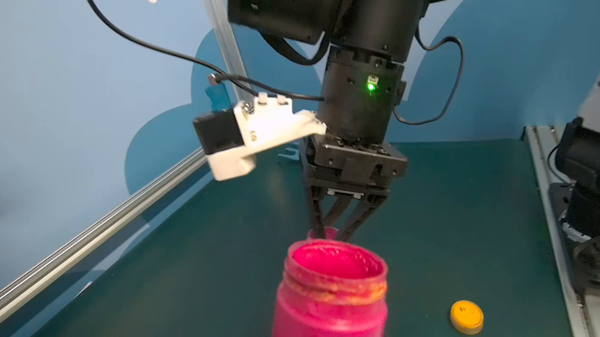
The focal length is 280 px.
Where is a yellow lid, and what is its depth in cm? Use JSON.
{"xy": [464, 314], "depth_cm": 31.8}
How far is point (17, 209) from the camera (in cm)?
43.9
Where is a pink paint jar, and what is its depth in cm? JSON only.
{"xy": [332, 307], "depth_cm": 6.9}
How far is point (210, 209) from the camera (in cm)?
60.5
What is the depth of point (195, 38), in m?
0.679
